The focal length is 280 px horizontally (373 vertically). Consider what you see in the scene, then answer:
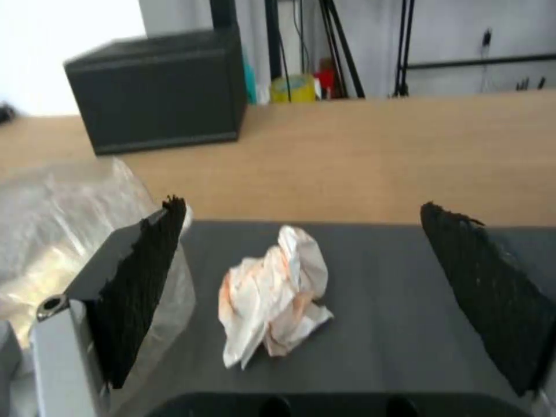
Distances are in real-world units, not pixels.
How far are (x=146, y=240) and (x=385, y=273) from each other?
16.3cm

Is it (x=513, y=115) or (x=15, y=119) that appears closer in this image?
(x=513, y=115)

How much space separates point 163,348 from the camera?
0.153m

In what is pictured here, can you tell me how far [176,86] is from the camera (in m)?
0.333

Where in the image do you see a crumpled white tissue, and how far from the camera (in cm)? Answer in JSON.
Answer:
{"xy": [272, 302], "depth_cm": 15.9}

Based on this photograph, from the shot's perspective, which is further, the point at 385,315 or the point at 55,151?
the point at 55,151

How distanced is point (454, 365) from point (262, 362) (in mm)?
107

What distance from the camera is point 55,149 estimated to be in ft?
1.329

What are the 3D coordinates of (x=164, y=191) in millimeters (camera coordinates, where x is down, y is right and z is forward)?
(-13, -121, 296)

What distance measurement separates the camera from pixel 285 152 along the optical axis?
0.340 metres

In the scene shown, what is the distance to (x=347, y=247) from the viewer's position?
0.221m

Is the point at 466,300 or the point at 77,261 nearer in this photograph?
the point at 466,300

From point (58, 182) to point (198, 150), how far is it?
0.708 ft

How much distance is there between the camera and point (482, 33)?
2.262 meters

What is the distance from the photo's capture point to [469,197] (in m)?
0.259

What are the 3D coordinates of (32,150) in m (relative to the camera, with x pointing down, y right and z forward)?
(-0.064, -0.361, 0.409)

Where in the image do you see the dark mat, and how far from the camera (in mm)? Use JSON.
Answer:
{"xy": [394, 302], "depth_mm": 185}

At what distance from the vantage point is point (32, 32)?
1.587 feet

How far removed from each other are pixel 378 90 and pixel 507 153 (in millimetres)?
2418
